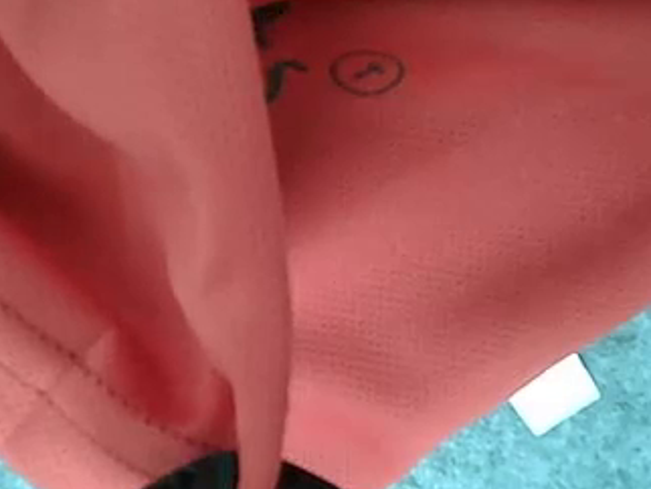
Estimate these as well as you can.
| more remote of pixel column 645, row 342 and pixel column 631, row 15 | Pixel column 645, row 342. |
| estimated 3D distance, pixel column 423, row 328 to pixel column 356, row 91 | 40 millimetres. |
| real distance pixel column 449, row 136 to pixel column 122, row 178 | 52 millimetres. |
